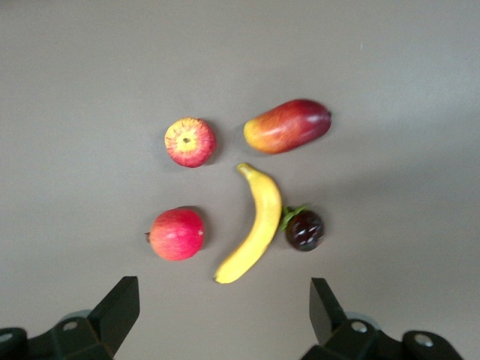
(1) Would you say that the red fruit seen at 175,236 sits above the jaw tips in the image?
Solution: yes
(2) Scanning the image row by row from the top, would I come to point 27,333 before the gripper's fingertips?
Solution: no
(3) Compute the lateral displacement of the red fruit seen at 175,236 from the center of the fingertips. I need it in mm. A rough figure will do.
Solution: 82 to the left
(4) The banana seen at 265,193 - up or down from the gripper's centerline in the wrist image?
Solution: up
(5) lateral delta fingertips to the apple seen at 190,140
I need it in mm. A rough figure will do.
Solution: 59 to the left
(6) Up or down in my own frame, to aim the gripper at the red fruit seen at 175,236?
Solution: down
